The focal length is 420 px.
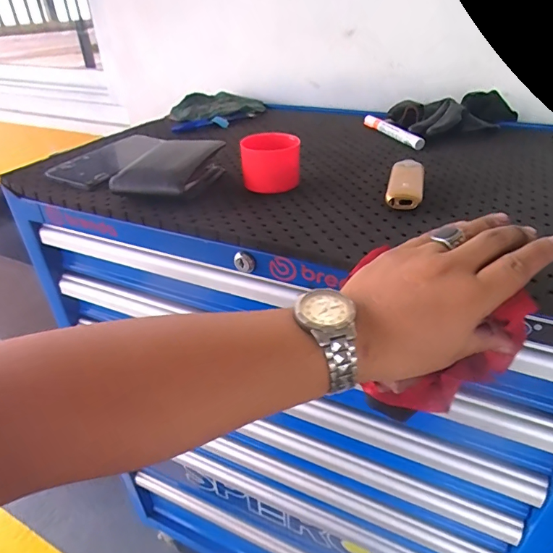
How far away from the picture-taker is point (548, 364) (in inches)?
12.71

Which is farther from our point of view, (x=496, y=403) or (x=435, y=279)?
(x=496, y=403)

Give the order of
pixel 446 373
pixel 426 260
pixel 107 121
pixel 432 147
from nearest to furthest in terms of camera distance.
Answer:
pixel 426 260
pixel 446 373
pixel 432 147
pixel 107 121

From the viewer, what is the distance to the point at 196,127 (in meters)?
0.672

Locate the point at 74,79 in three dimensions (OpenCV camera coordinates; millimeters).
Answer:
(-551, -537, 1159)

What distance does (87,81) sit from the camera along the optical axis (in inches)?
44.75

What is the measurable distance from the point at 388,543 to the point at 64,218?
23.54 inches

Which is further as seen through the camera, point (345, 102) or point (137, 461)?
point (345, 102)

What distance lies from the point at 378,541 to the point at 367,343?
45.5cm

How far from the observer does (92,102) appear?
1.133 m

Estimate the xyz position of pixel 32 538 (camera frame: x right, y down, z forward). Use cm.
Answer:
(-64.4, 69.2, 112.1)

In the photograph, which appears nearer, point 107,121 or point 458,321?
point 458,321

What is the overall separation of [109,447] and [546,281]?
318mm

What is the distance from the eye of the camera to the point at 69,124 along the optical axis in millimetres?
1192

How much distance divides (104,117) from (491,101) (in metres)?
0.940

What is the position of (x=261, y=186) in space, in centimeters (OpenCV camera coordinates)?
(-1.6, -9.7, 45.7)

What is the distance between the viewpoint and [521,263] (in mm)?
271

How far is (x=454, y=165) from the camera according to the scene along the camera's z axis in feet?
1.649

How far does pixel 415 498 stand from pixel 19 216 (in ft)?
1.926

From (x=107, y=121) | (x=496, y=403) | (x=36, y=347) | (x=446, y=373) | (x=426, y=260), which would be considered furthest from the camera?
(x=107, y=121)

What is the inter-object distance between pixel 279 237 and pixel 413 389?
0.171 metres

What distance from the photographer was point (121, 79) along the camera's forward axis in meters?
1.107

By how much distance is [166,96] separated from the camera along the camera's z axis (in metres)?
1.237
